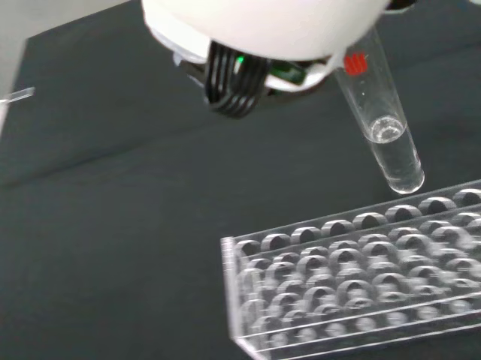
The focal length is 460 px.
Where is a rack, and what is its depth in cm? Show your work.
Position in the image: (361, 277)
Edge pixels: (347, 212), (371, 345)
Span in pixels = √((371 - 347)² + (345 - 212)²) = 135 px
Physical span ≈ 10.4 cm
Distance = focal length · physical span / span in pixels = 460 · 10.4 / 135 = 35.4 cm
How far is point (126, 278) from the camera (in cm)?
45.9
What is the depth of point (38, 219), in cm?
54.4
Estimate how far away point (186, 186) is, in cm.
50.2
